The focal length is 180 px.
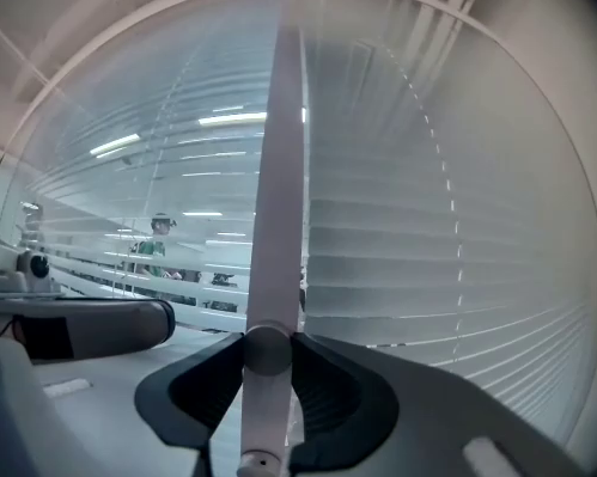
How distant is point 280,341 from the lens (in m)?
0.095

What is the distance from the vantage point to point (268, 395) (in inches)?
3.59

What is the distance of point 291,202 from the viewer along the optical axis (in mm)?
119

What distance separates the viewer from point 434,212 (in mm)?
182

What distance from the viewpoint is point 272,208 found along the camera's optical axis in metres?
0.117

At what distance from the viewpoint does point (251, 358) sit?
92 mm

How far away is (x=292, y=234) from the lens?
0.379 ft

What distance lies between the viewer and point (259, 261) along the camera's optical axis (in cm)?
11.1

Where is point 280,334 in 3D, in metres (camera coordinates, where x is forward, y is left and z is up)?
(0.096, 0.009, -0.055)

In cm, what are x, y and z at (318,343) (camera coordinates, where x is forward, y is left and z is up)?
(8.2, -1.1, -5.1)

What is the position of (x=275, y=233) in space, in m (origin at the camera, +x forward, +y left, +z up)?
(0.115, 0.014, 0.003)

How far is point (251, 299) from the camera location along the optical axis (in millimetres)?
106
